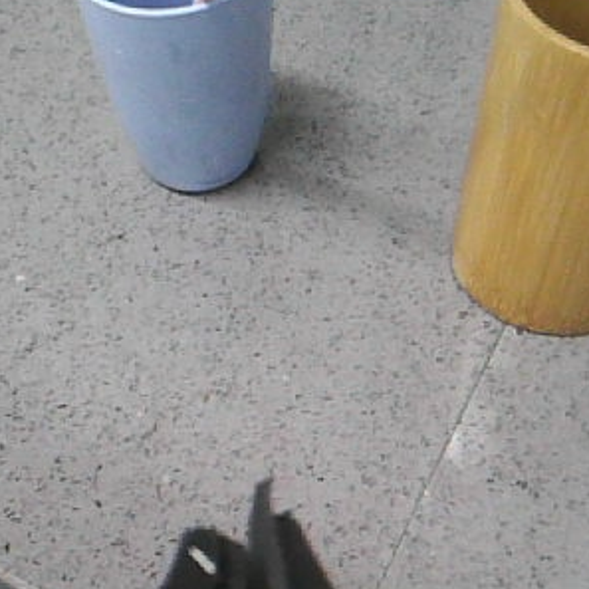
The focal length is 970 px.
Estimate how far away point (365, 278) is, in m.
0.406
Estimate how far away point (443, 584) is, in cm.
32.9
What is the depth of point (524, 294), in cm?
36.9
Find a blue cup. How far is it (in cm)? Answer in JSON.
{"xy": [185, 68], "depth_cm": 36.7}
